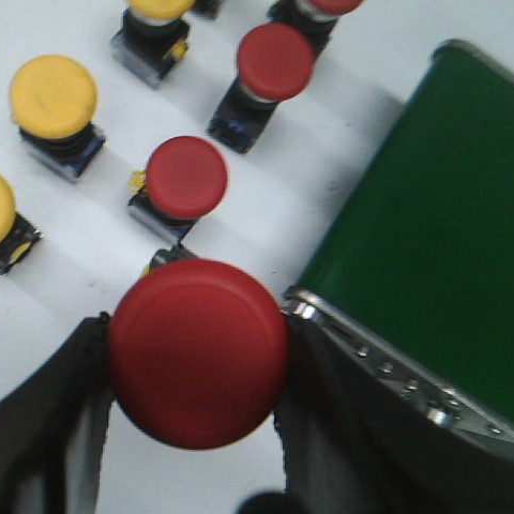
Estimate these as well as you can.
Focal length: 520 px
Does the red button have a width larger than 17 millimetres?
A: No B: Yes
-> B
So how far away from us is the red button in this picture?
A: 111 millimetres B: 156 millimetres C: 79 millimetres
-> A
